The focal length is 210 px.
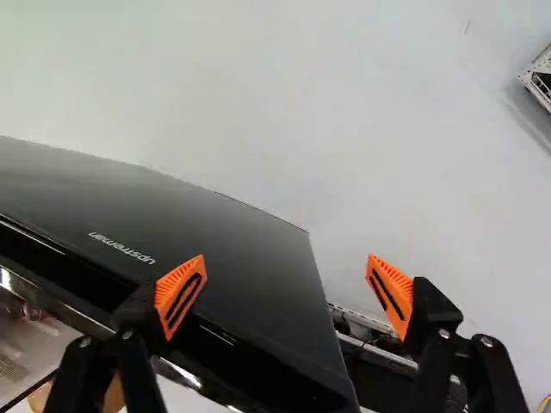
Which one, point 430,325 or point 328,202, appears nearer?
point 430,325

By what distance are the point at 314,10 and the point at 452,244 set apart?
3.841 feet

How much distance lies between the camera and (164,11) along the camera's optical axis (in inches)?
35.62

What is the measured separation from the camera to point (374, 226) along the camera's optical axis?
901mm

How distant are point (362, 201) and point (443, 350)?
0.86m

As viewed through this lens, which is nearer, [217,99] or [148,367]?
[148,367]

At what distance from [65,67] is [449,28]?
5.814ft

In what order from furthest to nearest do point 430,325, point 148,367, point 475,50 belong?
point 475,50 > point 430,325 > point 148,367

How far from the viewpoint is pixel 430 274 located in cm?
89.8

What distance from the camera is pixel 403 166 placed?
34.63 inches

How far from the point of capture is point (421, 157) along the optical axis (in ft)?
2.86

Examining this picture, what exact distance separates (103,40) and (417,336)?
60.13 inches

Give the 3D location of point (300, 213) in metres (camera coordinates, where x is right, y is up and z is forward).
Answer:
(0.074, 0.007, 0.921)

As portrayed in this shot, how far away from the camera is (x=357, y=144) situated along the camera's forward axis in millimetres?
887

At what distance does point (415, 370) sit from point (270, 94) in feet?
3.73

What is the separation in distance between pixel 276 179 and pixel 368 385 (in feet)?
2.54

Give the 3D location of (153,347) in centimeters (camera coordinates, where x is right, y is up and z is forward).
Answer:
(-7.3, -7.5, 11.5)

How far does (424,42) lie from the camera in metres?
0.84

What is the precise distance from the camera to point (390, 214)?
89.4 centimetres

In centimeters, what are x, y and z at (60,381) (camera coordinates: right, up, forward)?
(-9.4, -7.0, 8.1)

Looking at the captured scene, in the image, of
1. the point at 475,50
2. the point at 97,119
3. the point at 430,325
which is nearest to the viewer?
the point at 430,325

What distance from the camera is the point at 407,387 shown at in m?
0.57

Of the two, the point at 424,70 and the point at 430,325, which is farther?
the point at 424,70
